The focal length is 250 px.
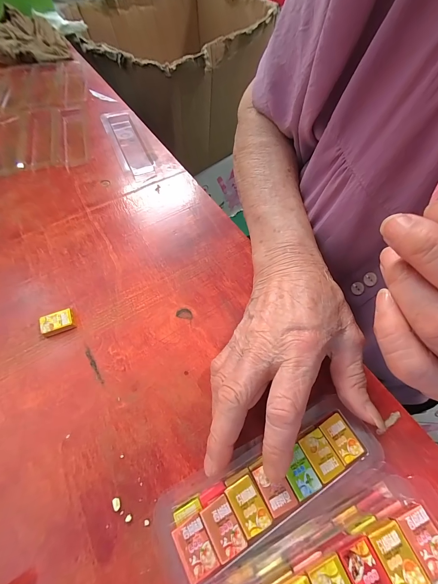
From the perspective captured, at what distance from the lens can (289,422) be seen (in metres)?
0.132

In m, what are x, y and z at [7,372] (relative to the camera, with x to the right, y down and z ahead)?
(-0.166, 0.064, 0.203)

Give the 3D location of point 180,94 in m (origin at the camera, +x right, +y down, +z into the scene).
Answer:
(-0.092, -0.480, 0.646)

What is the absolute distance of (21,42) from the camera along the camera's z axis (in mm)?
452

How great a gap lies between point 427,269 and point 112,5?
1052 millimetres

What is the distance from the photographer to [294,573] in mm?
117

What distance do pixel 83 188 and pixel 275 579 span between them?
0.374 m

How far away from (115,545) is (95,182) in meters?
0.338

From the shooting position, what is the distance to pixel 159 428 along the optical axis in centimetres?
18.2

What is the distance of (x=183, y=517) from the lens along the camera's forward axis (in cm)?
14.0

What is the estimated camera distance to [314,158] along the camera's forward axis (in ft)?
0.728

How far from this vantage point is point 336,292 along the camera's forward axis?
179mm

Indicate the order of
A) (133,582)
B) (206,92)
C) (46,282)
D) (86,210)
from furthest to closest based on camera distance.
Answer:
(206,92), (86,210), (46,282), (133,582)

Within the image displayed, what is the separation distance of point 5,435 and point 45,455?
0.034 metres

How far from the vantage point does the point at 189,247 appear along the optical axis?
0.267 m

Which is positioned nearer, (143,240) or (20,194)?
(143,240)

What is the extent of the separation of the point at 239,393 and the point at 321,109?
215 mm

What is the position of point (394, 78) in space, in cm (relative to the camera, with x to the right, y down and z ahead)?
(10.7, -12.9, 15.7)

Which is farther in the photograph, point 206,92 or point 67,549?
point 206,92

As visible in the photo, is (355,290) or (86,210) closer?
(355,290)

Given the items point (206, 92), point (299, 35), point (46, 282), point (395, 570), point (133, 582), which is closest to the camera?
point (395, 570)

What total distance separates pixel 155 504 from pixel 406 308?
0.606 feet

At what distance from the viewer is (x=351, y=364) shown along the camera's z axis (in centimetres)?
16.8
